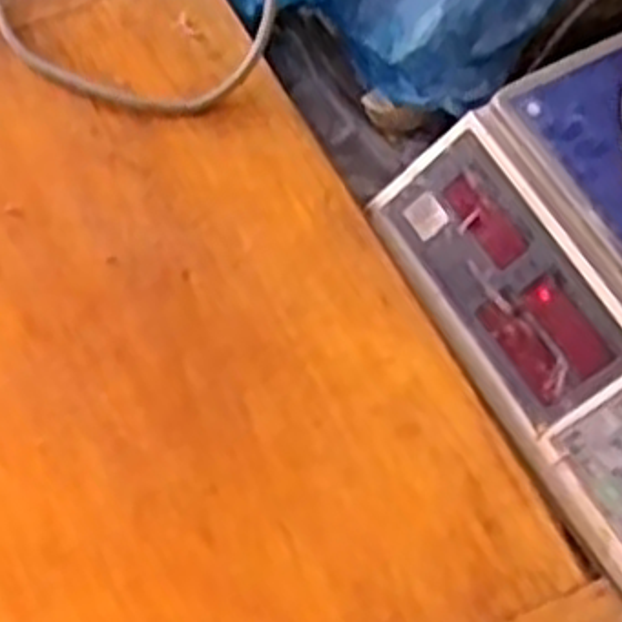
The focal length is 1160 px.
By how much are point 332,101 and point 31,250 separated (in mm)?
262

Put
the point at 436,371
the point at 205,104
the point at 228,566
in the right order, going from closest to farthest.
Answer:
1. the point at 228,566
2. the point at 436,371
3. the point at 205,104

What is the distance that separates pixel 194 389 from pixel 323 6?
30.2cm

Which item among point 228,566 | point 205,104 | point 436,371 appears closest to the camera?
point 228,566

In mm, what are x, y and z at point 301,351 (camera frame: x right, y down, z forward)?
(-7, 26, 757)

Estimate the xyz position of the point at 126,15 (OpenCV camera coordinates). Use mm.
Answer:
(-139, -221, 871)

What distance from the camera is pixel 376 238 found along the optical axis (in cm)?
81.0

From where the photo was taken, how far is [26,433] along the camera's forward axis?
71.1 cm

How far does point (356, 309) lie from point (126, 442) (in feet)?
0.581

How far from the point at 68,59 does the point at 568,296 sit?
0.393 metres

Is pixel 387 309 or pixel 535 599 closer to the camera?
pixel 535 599

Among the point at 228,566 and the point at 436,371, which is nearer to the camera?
the point at 228,566

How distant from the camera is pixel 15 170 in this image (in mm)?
798

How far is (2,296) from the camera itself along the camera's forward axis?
2.463ft

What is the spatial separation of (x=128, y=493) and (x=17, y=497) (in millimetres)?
68

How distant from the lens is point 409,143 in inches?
33.96

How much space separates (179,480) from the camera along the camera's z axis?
70.6cm

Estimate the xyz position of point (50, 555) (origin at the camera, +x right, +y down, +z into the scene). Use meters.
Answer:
(-0.154, 0.145, 0.665)

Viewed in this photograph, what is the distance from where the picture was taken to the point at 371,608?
677 millimetres

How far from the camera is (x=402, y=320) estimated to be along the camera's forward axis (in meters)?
0.776

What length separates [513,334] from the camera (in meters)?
0.766

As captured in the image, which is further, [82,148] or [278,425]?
[82,148]
